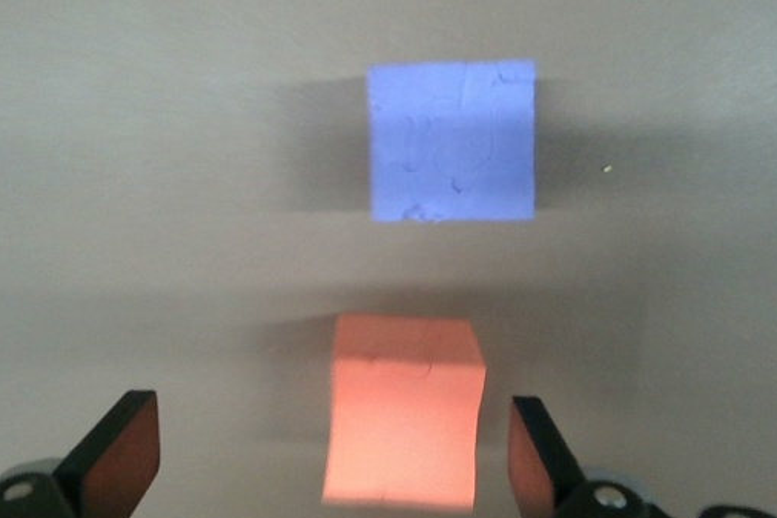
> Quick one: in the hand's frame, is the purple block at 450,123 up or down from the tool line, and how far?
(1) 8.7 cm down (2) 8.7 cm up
(2) 8.7 cm up
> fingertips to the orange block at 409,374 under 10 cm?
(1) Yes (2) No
(1) Yes
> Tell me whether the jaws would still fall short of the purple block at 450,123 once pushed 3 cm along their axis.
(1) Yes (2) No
(1) Yes
